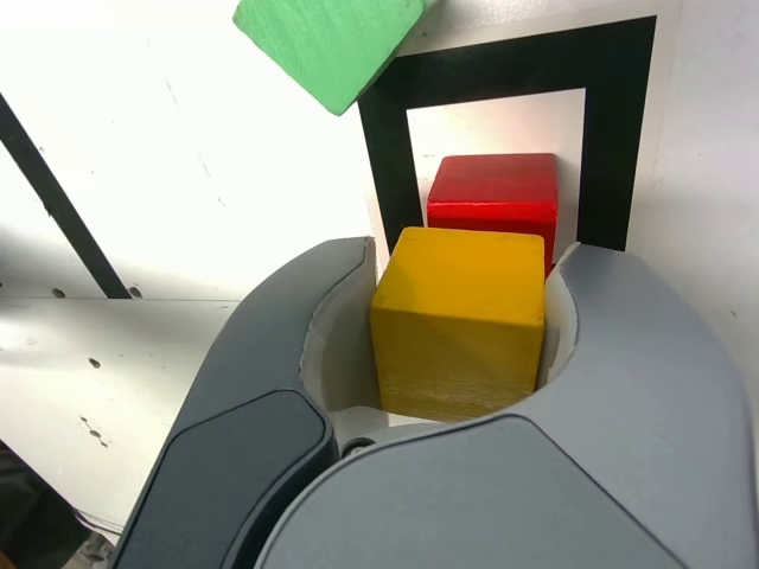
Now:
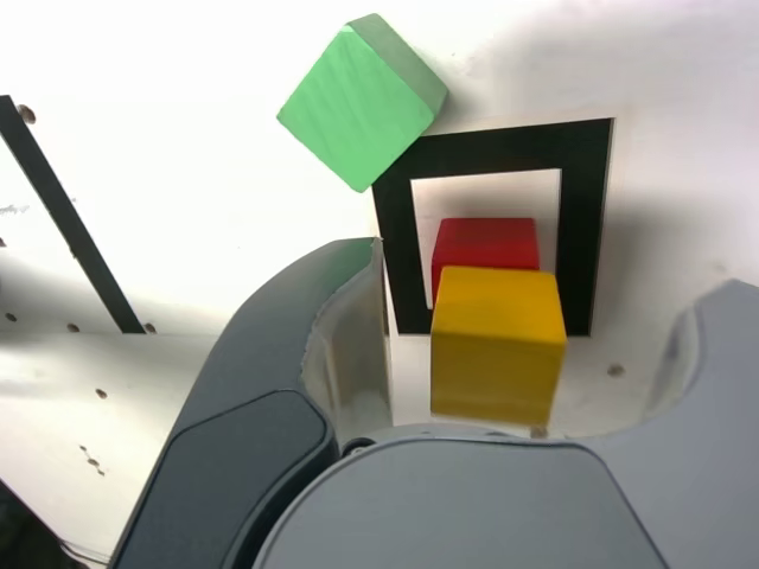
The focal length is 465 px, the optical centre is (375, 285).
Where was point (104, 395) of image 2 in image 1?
[98, 364]
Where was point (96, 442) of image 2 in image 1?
[95, 413]
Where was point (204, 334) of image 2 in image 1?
[190, 299]
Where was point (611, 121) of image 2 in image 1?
[650, 21]
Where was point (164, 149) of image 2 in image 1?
[129, 85]
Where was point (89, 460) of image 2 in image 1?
[91, 431]
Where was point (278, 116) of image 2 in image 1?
[234, 18]
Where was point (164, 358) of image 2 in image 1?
[152, 325]
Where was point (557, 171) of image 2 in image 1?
[582, 92]
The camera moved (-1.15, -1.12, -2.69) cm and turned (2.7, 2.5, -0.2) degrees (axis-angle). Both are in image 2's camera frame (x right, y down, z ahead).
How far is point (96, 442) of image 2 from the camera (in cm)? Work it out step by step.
Match in image 1: (95, 413)
Lens distortion: small
Without the rotation = (95, 413) rotated by (-2.7, -2.5, 0.2) degrees = (62, 440)
Shift in x = 62 - 96 = -34 px
Pixels from centre = 62 - 375 = -313 px
Depth = (focal length * move right - pixels from centre * move ahead) / shift = (465 * (-1.15) - (-313) * (-2.69)) / (-34) = (-534.75 - 841.97) / (-34) = -1376.72 / (-34) = 40.5 cm
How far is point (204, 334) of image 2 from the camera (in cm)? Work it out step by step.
Match in image 1: (190, 299)
Lens distortion: small
Without the rotation = (190, 299) rotated by (-2.7, -2.5, 0.2) degrees = (165, 321)
Shift in x = 165 - 204 = -39 px
Pixels from centre = 165 - 375 = -210 px
Depth = (focal length * move right - pixels from centre * move ahead) / shift = (465 * (-1.15) - (-210) * (-2.69)) / (-39) = (-534.75 - 564.9) / (-39) = -1099.65 / (-39) = 28.2 cm
